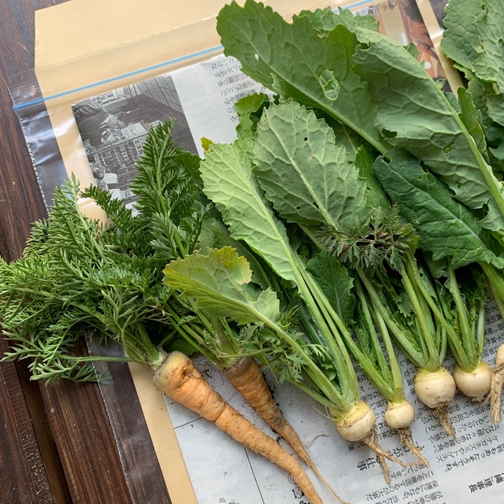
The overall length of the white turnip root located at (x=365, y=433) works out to five centimetres.
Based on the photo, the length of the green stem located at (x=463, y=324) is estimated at seven centimetres.
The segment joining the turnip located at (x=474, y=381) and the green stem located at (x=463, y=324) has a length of four centimetres.
